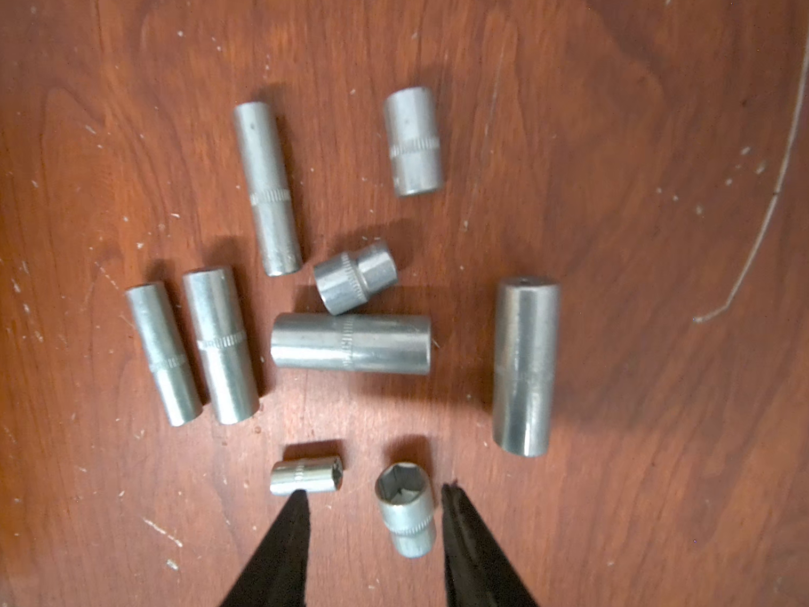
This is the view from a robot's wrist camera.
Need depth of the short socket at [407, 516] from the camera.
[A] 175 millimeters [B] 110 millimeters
B
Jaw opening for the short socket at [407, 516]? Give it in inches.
0.7 inches.
